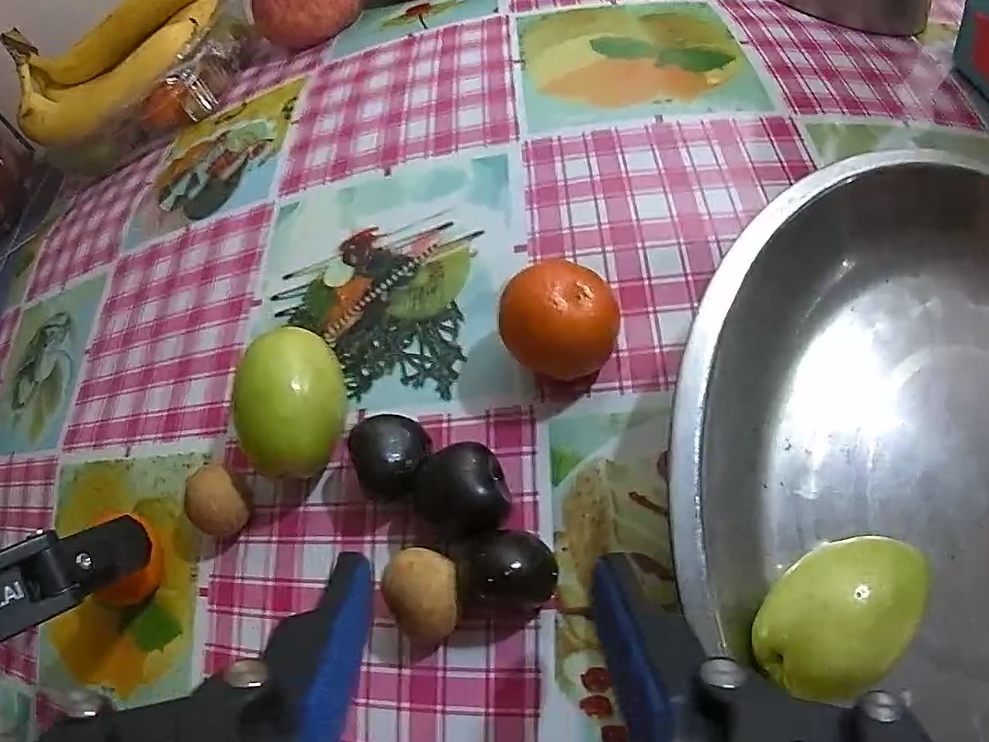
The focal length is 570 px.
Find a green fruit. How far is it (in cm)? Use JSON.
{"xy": [288, 403], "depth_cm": 16.4}
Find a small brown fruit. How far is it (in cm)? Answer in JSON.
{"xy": [421, 593], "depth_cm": 14.4}
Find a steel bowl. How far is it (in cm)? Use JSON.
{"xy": [940, 233], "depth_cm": 14.4}
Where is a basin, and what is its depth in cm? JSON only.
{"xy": [940, 389], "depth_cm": 14.0}
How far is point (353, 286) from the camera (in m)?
0.217
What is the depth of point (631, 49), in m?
0.228
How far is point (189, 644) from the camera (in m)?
0.180
